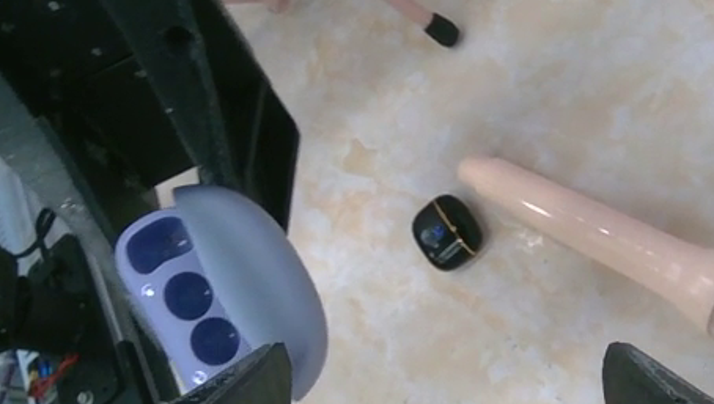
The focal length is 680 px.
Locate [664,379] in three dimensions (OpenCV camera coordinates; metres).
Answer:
(0.052, 0.030, 0.108)

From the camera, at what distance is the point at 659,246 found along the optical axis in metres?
0.375

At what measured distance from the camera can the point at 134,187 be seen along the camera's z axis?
0.244 meters

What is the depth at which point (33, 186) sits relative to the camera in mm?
208

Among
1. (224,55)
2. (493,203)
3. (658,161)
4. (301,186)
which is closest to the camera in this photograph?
(224,55)

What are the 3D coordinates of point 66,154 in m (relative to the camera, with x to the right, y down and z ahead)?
(-0.080, -0.012, 0.207)

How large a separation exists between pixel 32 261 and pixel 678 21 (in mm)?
671

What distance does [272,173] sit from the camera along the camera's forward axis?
23.9cm

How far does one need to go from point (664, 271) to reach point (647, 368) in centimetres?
28.3

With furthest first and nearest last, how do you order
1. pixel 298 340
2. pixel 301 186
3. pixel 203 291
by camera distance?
pixel 301 186 → pixel 203 291 → pixel 298 340

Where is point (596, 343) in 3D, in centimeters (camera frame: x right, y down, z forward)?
(15.2, 8.9, 40.9)

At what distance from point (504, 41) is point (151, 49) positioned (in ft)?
1.260

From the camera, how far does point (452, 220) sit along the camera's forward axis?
1.558ft

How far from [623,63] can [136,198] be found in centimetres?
35.9

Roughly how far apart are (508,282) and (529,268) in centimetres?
1.7

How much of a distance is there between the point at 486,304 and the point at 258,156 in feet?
0.896

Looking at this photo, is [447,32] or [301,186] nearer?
[447,32]

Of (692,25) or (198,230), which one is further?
(692,25)

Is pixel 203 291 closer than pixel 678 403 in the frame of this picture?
No

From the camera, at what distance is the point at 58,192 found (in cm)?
20.8

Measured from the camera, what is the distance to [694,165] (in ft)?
1.357

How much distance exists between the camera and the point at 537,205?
1.432 feet

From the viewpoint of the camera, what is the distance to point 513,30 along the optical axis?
0.530 metres
